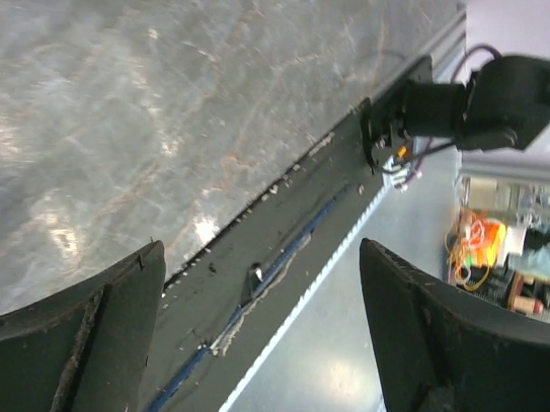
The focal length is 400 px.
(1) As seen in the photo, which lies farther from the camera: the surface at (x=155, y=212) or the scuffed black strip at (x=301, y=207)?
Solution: the scuffed black strip at (x=301, y=207)
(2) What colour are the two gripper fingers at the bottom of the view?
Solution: The gripper fingers are black.
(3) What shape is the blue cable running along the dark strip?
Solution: Long and thin
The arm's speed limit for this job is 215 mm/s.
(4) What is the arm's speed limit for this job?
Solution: The arm's speed limit is 215 mm/s.
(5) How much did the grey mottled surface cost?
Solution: Can't tell from the photo.
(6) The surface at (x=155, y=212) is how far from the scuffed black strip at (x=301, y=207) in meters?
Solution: approx. 0.146 meters
